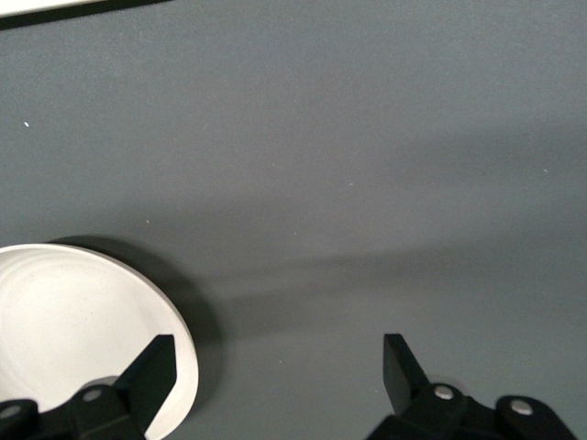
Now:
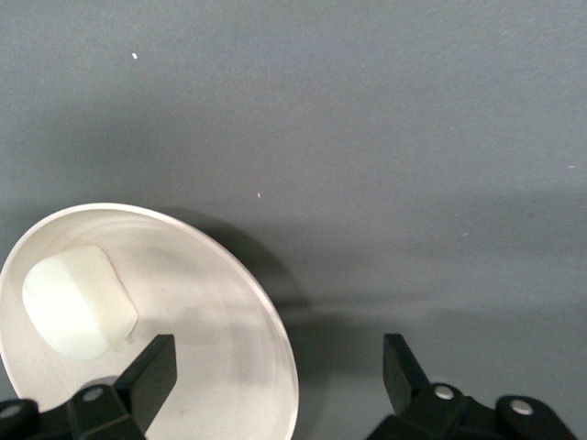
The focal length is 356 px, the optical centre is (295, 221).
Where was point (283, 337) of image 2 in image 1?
[178, 321]
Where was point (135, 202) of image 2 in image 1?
[49, 235]
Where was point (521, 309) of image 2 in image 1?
[338, 278]
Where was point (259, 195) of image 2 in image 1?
[147, 222]
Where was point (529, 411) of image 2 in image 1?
on the gripper
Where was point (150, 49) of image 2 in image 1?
[39, 118]
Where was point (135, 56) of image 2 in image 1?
[27, 124]
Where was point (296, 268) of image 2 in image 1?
[184, 270]
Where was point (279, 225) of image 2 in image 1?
[166, 242]
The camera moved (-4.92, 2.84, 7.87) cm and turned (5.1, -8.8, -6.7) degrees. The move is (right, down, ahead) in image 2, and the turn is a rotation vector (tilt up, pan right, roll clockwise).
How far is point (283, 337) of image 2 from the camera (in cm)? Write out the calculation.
Same point in image 1: (178, 321)
Lens distortion: small
Without the rotation = (178, 321) rotated by (-5.1, 8.8, 6.7) degrees = (221, 340)
Shift in x = 221 - 283 = -62 px
Pixels from centre = 221 - 295 = -74 px
Depth = (focal length × move right - pixels from centre × move ahead) / shift = (356 × (-4.92) - (-74) × 7.87) / (-62) = (-1751.52 - (-582.38)) / (-62) = -1169.14 / (-62) = 18.9 cm
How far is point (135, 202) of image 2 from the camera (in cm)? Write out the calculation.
Same point in image 1: (49, 235)
Lens distortion: small
Without the rotation = (49, 235) rotated by (-5.1, 8.8, 6.7) degrees = (120, 241)
Shift in y = 241 - 202 = 39 px
Pixels from centre = 241 - 221 = 20 px
Depth = (focal length × move down - pixels from centre × move ahead) / shift = (356 × 2.84 - 20 × 7.87) / 39 = (1011.04 - 157.4) / 39 = 853.64 / 39 = 21.9 cm
